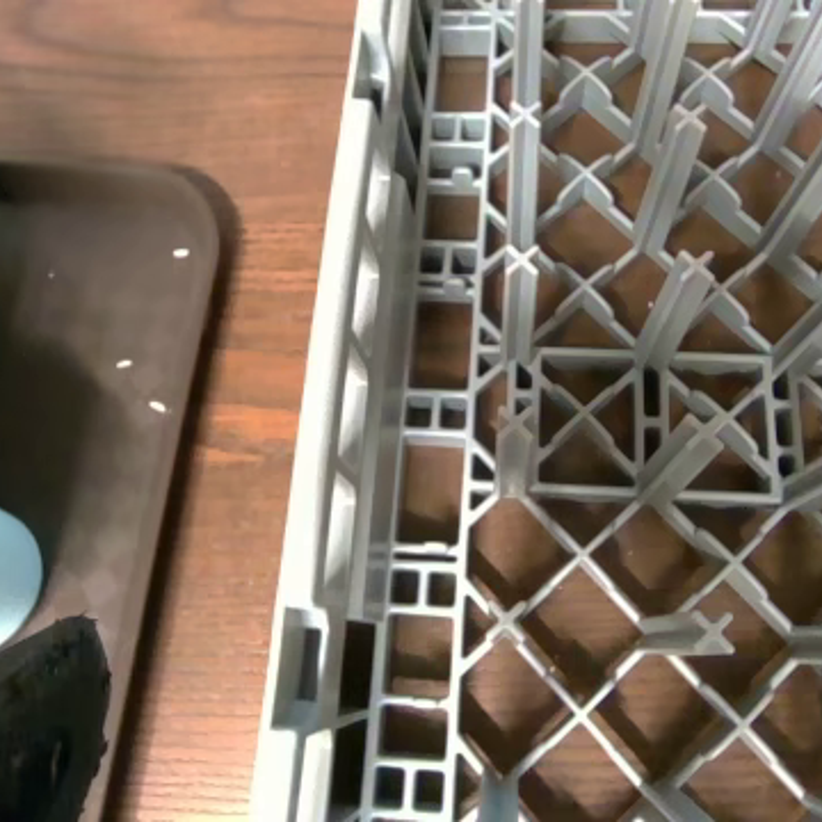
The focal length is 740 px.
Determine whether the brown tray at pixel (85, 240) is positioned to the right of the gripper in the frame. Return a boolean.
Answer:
false
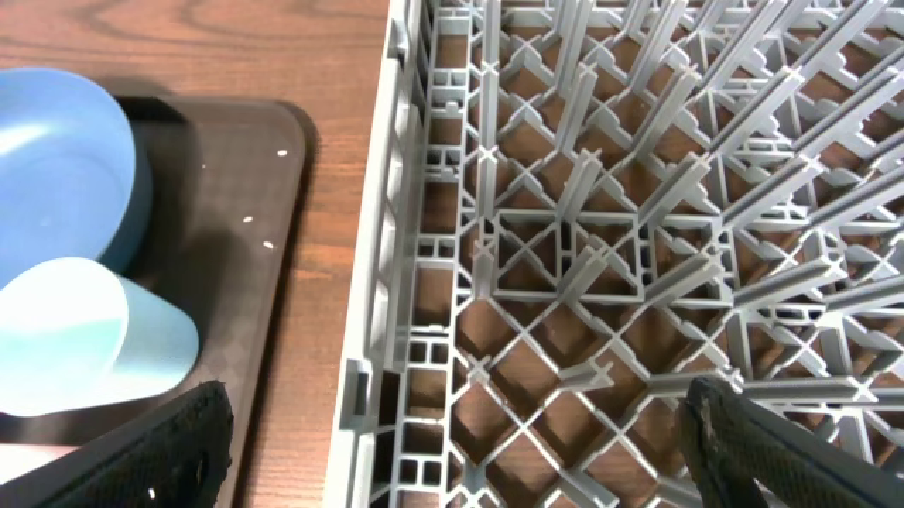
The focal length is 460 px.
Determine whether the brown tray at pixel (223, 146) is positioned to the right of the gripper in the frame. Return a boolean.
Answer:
false
